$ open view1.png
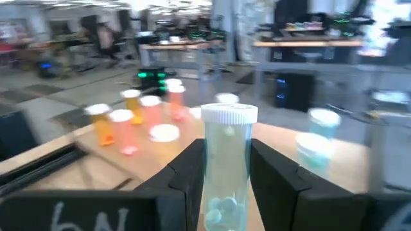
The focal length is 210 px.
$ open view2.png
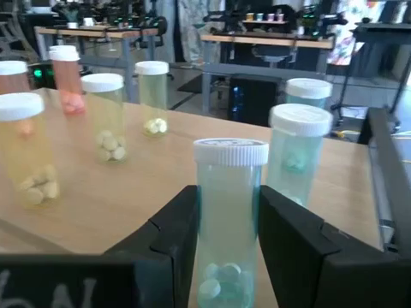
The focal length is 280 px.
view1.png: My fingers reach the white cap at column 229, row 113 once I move 0.1 cm right, 2.3 cm up and 0.9 cm back.
